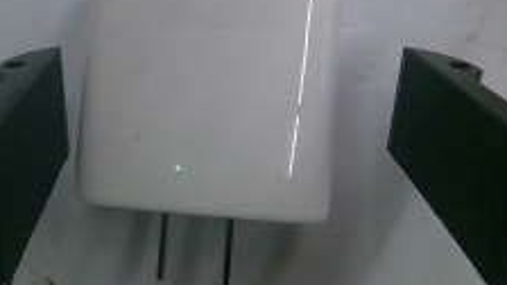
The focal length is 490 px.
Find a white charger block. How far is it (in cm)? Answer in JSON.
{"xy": [211, 96], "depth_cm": 8.8}
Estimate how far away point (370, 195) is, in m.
0.109
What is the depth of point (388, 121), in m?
0.111
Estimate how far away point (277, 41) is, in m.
0.088
